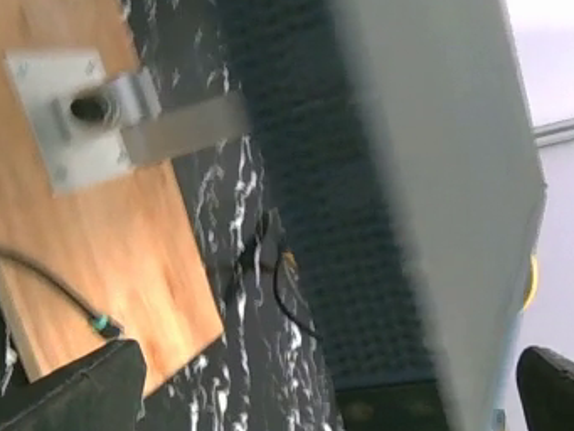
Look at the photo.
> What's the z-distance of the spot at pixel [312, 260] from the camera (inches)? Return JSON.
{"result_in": 8.3}
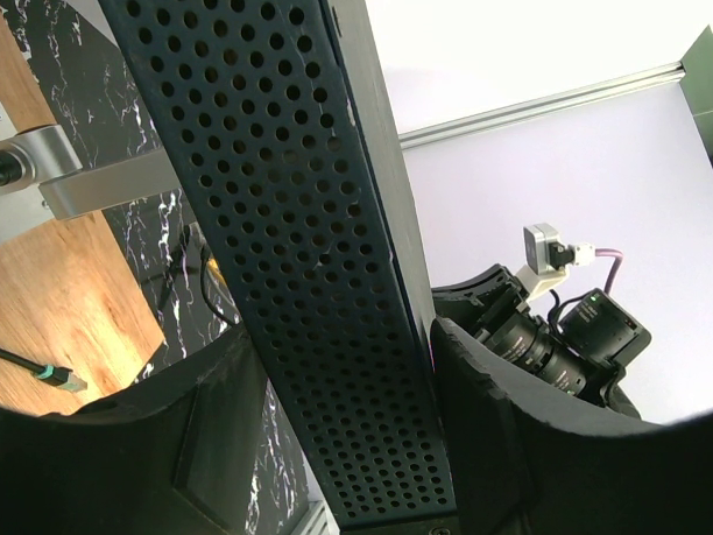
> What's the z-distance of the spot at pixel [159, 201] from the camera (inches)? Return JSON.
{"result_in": 23.6}
